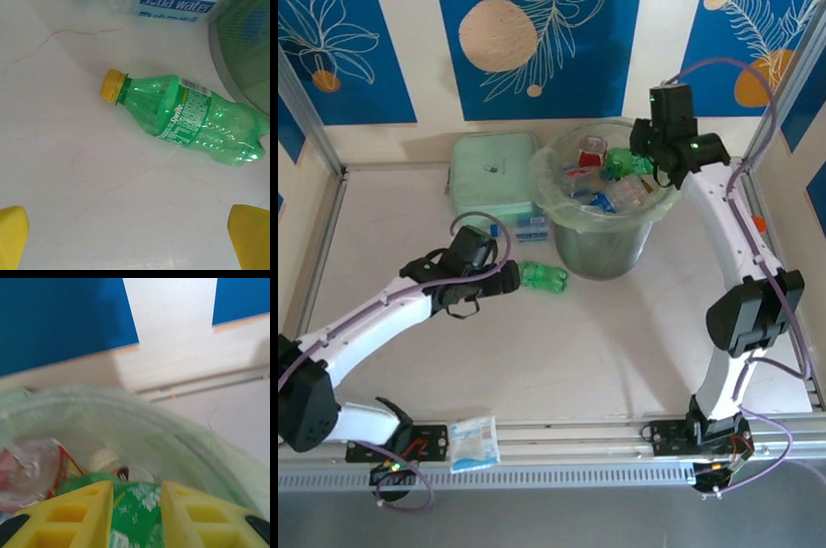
Q: What direction, left or right, puts the gripper in line with the green plastic bottle at (191, 120)?
A: right
Q: In gripper coordinates, how is the bin at (264, 62) offset from the fingertips in cm?
A: right by 13.1 centimetres, up by 4.4 centimetres and forward by 14.9 centimetres
Q: Report the distance the green plastic bottle at (191, 120) lies ahead of the fingertips along the gripper's heading. Answer in cm.
A: 10.5 centimetres
